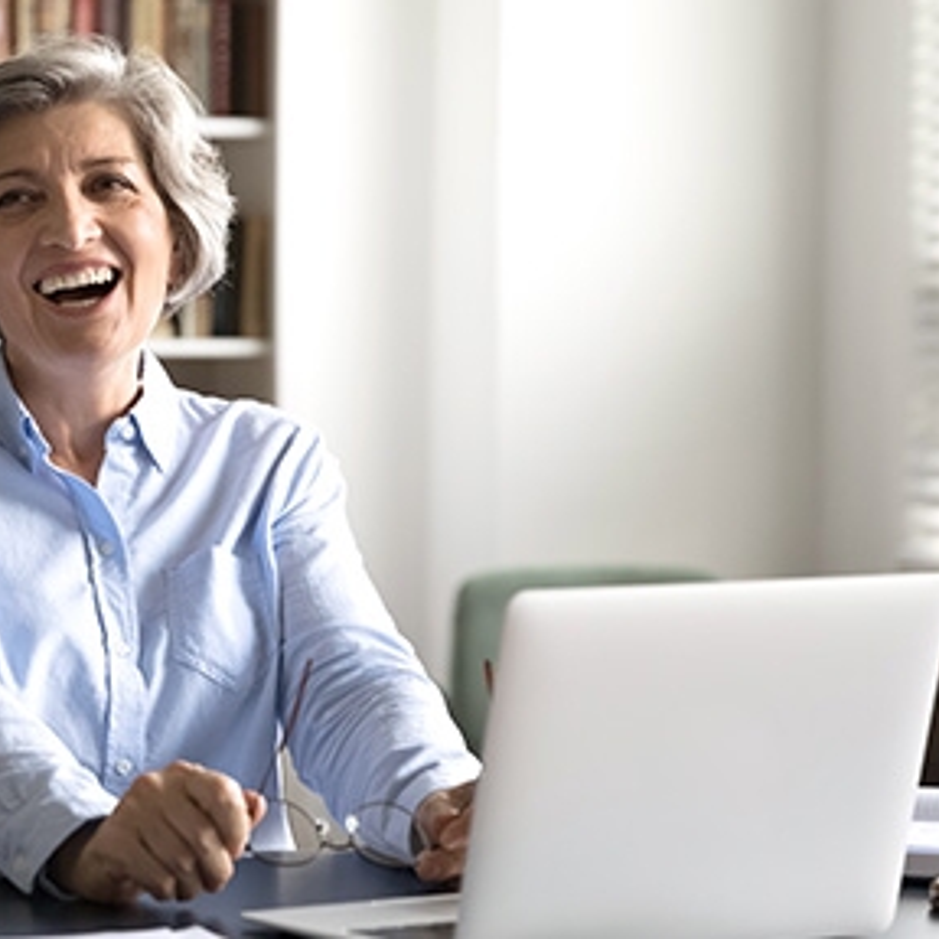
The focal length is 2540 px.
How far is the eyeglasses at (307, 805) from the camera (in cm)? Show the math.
Edge pixels: (306, 661), (406, 868)
Physical size ≈ 17.5 cm
Apparent size = sqrt((406 - 306)^2 + (868 - 661)^2) = 230 px
Distance from the camera = focal length * physical size / apparent size = 2540 * 17.5 / 230 = 193.3 cm
